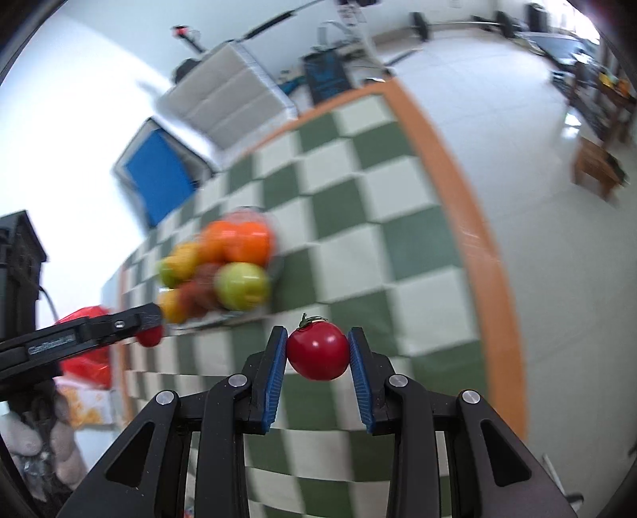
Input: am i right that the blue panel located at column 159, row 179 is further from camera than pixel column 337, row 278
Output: yes
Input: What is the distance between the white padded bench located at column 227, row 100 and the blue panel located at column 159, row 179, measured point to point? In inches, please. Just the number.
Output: 18.2
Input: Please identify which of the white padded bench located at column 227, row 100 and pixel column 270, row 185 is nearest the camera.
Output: pixel column 270, row 185
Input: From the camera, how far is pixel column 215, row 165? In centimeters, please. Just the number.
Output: 107.2
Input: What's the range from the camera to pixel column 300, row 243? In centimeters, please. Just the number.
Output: 32.0
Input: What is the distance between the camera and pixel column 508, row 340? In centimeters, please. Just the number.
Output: 18.2
